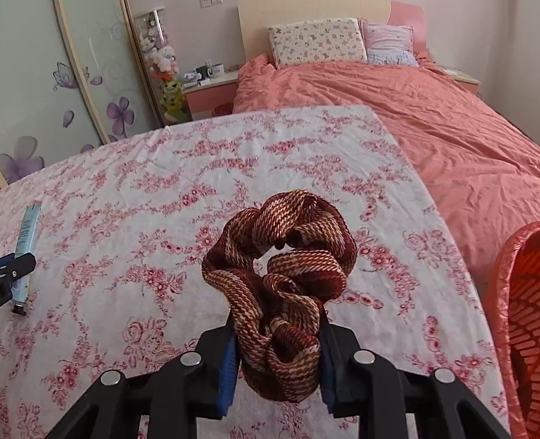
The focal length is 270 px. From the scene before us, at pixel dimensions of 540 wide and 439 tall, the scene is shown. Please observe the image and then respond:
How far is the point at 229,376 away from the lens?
73mm

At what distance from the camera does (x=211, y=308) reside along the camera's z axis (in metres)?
0.17

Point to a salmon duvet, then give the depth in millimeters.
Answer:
(476, 151), 739 millimeters

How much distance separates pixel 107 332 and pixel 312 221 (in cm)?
16.4

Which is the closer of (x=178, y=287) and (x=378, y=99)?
(x=178, y=287)

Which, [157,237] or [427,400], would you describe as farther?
[157,237]

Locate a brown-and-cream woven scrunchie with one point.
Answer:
(279,261)

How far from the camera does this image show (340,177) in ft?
0.82

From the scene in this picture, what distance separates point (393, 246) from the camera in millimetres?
182

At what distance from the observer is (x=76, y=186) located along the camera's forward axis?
0.33 m

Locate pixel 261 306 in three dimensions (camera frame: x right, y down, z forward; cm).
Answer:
(-0.3, 3.2, 9.6)

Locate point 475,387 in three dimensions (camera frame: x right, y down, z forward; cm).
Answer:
(11.8, 9.3, 9.8)

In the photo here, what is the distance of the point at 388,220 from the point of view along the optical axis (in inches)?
7.93

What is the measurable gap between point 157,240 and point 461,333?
24.0 cm

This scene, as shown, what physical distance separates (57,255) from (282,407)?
272 mm

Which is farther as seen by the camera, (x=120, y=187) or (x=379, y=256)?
(x=120, y=187)

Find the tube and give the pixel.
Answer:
(26, 239)

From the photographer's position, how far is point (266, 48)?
5.804 feet

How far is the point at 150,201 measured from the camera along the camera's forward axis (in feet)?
0.86

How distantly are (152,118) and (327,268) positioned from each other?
8.112 ft
